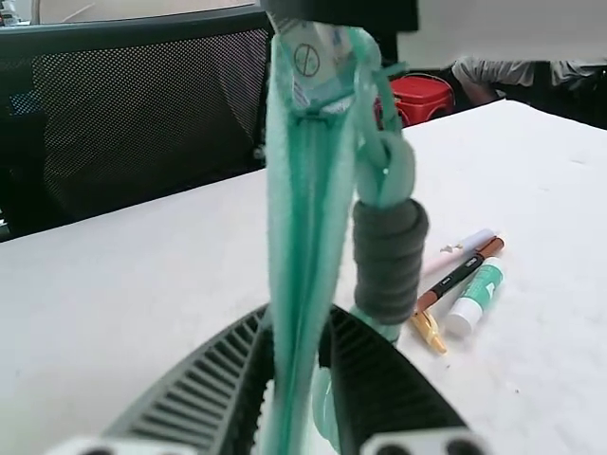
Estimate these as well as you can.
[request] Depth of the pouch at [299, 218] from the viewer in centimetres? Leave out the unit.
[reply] 11.6
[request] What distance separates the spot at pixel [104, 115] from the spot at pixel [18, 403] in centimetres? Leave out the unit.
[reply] 41.4
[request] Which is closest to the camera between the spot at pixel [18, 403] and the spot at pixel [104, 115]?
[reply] spot at pixel [18, 403]
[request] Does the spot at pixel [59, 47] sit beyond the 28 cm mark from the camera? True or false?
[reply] True
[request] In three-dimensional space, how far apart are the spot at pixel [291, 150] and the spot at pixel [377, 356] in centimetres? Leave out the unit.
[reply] 5.8
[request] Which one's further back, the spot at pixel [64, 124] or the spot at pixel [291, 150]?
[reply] spot at pixel [64, 124]
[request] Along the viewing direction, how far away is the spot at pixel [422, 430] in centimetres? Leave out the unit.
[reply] 8.5
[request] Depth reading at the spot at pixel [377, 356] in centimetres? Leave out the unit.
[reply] 11.0
